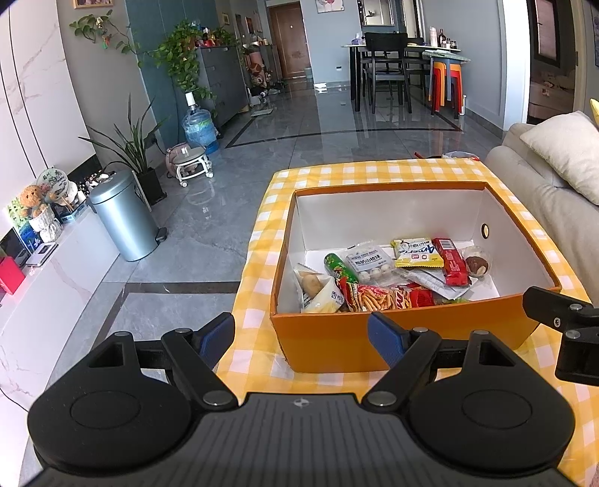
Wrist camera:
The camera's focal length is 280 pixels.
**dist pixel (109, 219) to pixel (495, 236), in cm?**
132.9cm

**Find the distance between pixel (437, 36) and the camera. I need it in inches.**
83.1in

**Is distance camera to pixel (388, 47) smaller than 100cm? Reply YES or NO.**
NO

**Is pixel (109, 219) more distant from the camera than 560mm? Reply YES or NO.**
YES

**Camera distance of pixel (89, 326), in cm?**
88.9cm

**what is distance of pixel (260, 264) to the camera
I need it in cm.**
43.2cm

